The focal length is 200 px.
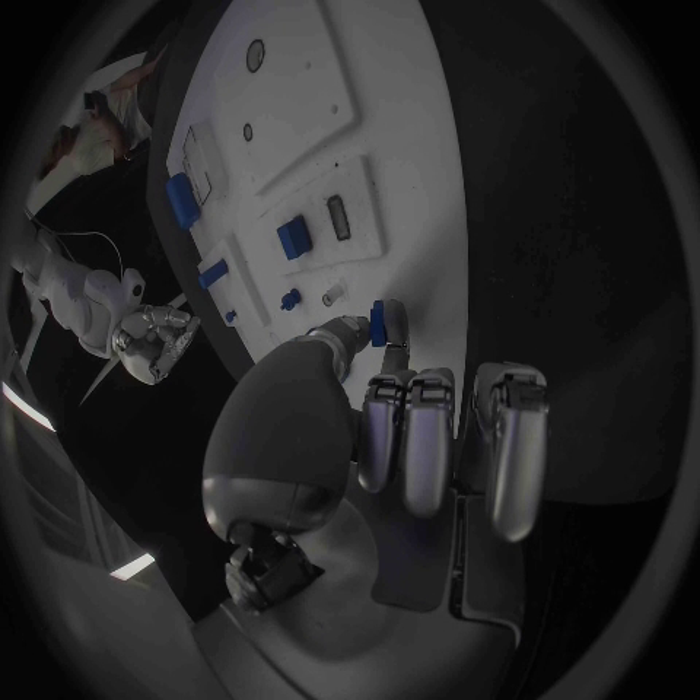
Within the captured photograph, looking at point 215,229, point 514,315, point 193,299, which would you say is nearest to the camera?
point 514,315

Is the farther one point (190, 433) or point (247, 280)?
point (190, 433)

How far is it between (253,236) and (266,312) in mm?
88

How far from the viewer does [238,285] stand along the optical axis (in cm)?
22.8

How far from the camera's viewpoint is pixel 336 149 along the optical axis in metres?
0.100

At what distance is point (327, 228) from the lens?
128mm

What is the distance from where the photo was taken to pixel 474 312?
119mm

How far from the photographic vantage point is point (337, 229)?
12.4 centimetres

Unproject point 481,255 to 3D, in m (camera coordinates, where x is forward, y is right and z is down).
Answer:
(0.098, 0.077, -0.045)

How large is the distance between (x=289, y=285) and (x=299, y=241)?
70 mm

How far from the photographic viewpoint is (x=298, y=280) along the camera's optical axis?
7.35 inches

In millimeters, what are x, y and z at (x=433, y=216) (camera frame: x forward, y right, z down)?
(97, 46, -61)

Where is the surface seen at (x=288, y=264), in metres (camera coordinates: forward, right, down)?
(0.170, -0.059, -0.063)

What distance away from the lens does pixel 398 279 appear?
0.131 m

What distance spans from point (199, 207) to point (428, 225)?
297 millimetres

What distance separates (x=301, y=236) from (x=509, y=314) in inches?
5.93

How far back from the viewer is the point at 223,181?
0.152m

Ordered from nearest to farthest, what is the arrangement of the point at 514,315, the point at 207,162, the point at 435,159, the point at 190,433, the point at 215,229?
the point at 435,159 < the point at 514,315 < the point at 207,162 < the point at 215,229 < the point at 190,433

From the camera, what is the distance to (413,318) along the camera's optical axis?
142 millimetres

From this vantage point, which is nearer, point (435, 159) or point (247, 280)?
point (435, 159)

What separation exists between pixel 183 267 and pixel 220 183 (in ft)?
1.301

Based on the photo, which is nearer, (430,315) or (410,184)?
(410,184)

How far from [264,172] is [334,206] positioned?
0.070 m
